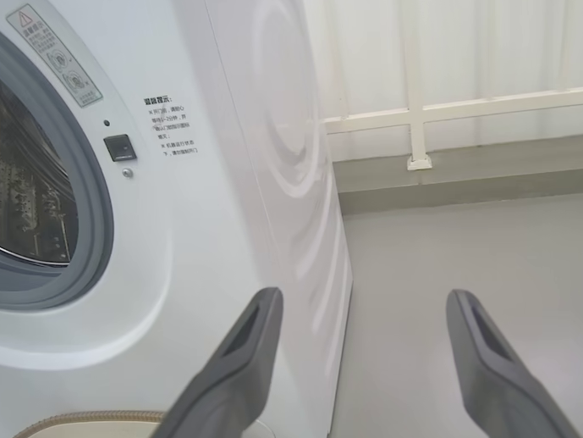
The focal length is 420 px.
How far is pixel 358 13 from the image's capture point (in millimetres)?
1149

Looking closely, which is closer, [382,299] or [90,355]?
[90,355]

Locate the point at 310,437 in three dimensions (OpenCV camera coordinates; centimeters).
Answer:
(2.2, 28.8, 52.1)

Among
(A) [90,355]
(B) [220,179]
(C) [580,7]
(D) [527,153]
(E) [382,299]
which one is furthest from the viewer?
(D) [527,153]

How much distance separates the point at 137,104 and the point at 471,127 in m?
1.171

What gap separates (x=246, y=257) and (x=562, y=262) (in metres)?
0.746

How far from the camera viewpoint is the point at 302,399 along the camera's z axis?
0.490 meters

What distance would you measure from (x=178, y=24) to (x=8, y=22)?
0.149 metres

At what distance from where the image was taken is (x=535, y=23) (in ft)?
3.444

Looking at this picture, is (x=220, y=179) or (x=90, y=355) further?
(x=90, y=355)

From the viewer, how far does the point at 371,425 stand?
1.949 feet

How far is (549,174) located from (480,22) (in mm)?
439

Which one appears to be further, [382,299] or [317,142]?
[382,299]

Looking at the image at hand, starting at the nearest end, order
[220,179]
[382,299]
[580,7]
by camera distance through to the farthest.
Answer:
1. [220,179]
2. [382,299]
3. [580,7]

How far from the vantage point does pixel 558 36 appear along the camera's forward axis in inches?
41.29

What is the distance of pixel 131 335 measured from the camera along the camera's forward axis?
49.3 centimetres

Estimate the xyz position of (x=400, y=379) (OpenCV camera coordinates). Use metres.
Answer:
(0.181, 0.270, 0.657)

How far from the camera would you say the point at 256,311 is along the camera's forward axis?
3.92 inches

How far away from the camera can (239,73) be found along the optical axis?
405 millimetres

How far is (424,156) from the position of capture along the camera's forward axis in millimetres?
1228

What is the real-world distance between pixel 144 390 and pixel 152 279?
17.4 centimetres

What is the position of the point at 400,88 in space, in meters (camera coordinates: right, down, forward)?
(0.312, -0.372, 1.203)

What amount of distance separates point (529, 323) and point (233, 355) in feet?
2.514
